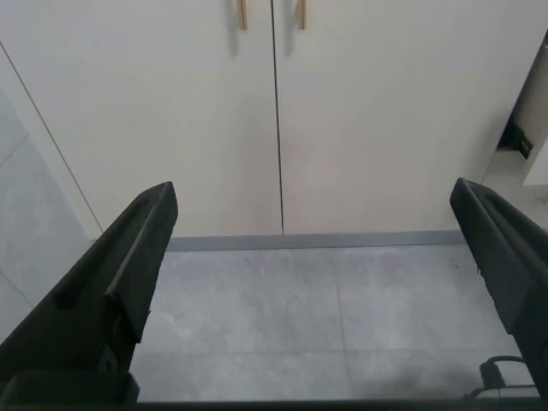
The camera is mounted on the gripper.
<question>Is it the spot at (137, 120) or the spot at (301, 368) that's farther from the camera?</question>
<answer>The spot at (301, 368)</answer>
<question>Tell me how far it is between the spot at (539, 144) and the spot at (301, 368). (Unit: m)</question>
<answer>0.608 meters</answer>
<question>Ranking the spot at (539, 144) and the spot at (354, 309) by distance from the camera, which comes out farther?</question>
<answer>The spot at (354, 309)</answer>
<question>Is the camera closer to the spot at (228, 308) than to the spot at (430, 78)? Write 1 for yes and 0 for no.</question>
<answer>0</answer>
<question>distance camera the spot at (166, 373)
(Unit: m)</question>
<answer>0.775 meters</answer>
